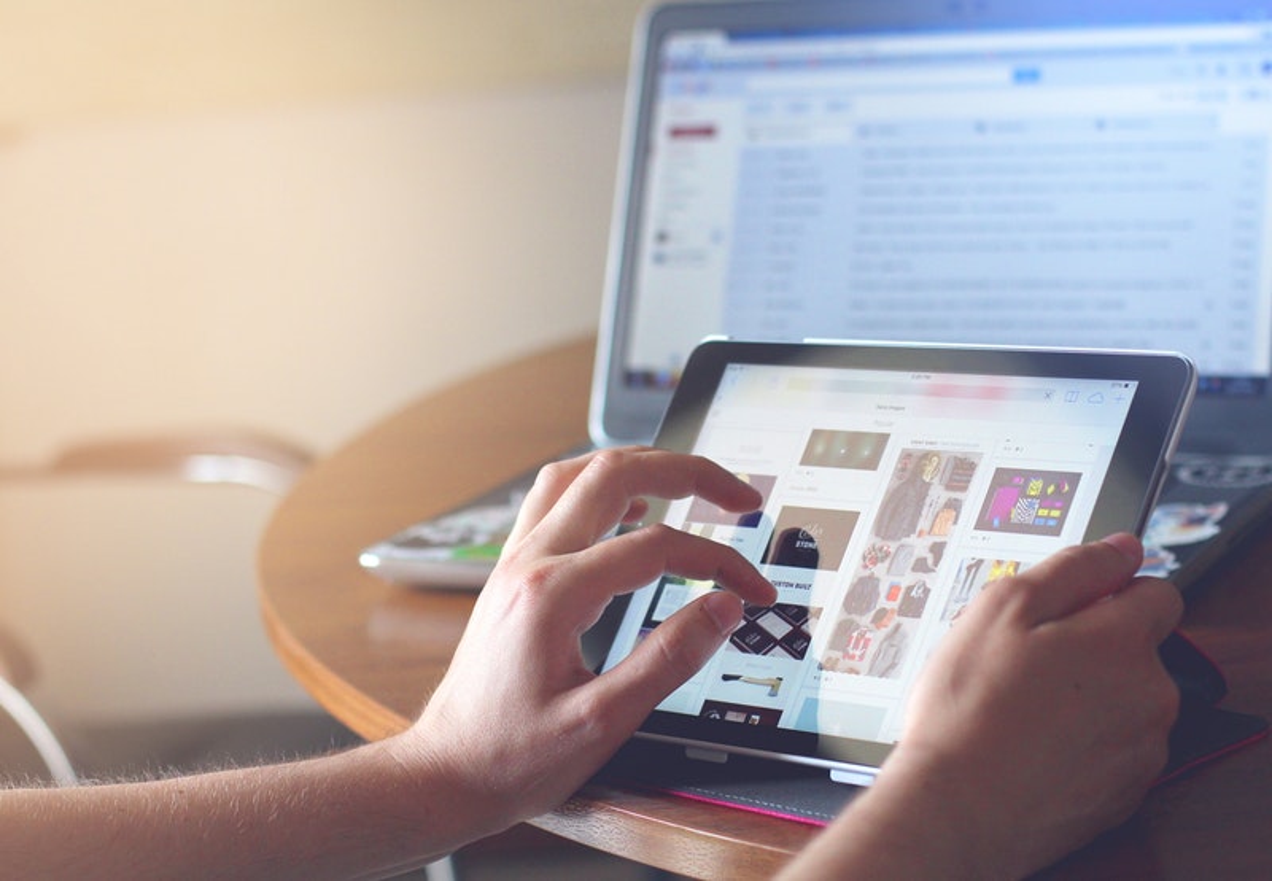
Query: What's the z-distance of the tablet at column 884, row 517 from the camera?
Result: 76.4cm
